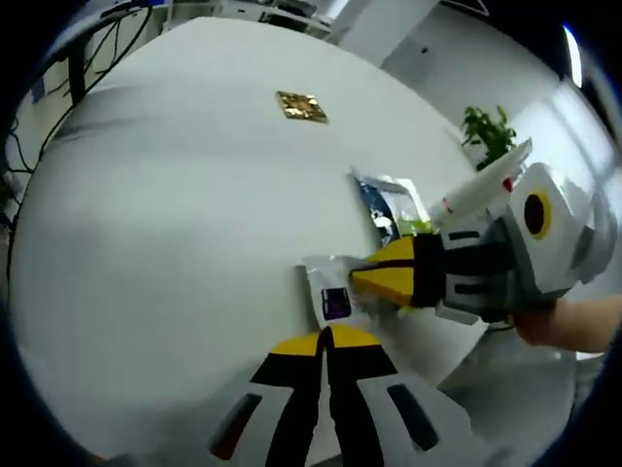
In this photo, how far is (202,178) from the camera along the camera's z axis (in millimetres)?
138

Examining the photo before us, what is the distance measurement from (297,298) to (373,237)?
9.6 cm

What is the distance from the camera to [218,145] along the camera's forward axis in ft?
0.52

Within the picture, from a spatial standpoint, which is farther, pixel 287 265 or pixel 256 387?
pixel 287 265

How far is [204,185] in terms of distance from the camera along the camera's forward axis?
137 mm

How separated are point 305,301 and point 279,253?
0.123ft

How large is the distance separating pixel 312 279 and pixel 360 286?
3.8 cm

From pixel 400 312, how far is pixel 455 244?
7.8 cm

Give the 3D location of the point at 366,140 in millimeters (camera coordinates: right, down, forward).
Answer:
(76, -134, 276)

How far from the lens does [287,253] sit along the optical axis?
0.474ft

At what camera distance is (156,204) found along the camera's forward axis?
11.3 cm

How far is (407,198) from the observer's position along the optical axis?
0.802 feet

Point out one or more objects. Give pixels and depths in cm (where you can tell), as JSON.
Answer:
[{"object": "white tabletop", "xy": [176, 224], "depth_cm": 11.6}, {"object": "small clear sachet", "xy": [333, 292]}]

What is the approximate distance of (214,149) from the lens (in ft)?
0.51

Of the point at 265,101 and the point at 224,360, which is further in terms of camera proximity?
the point at 265,101

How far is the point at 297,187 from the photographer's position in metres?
0.18

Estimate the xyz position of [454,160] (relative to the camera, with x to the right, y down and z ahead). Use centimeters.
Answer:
(45.8, -23.7, 53.6)

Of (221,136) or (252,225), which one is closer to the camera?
(252,225)
